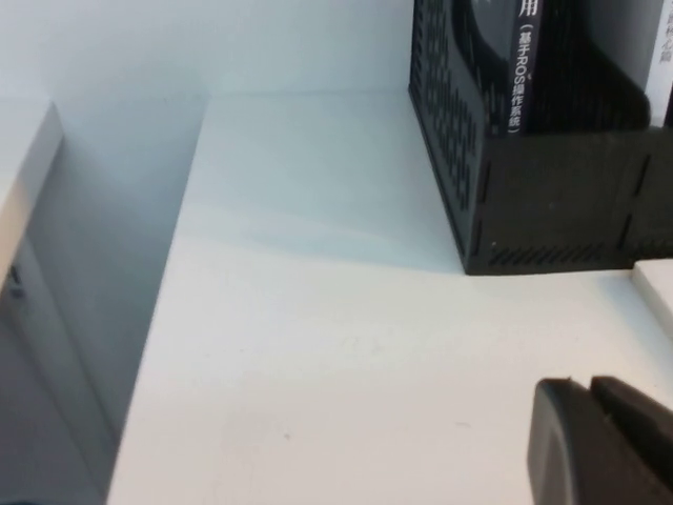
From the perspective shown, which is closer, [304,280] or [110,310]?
[304,280]

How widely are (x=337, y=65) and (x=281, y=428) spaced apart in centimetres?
37.1

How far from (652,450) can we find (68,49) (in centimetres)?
55.8

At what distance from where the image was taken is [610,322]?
32.8 cm

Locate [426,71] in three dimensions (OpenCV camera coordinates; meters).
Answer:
(0.072, -0.146, 0.488)

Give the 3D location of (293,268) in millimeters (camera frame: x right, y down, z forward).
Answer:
(-23, 5, 369)

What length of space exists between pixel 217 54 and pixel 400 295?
0.31 metres

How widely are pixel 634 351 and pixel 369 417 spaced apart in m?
0.14

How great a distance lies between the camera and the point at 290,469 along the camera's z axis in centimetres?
26.1

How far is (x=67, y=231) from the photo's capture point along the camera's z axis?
25.52 inches

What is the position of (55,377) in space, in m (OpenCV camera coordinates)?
(-0.308, 0.129, 0.711)

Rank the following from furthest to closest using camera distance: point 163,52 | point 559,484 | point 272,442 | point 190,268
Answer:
point 163,52, point 190,268, point 272,442, point 559,484

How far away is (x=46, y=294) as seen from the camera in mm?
649

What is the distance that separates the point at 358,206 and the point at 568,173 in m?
0.14

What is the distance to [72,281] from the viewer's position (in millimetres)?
687

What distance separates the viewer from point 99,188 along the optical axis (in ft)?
2.03

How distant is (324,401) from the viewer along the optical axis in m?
0.29

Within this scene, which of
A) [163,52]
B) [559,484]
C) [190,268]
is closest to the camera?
[559,484]

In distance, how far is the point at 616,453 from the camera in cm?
8.4

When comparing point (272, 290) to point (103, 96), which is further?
point (103, 96)

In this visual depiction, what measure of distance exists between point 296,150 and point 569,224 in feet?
0.71

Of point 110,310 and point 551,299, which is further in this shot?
point 110,310

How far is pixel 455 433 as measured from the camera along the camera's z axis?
0.903ft
